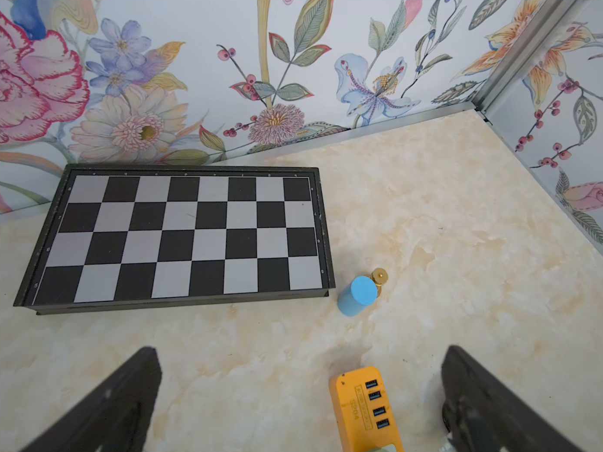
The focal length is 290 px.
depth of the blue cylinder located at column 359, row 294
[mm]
It's 309 mm away.

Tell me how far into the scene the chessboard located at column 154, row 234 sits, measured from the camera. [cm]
About 32.9 cm from the camera.

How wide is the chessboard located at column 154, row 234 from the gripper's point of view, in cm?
It measures about 16.1 cm.

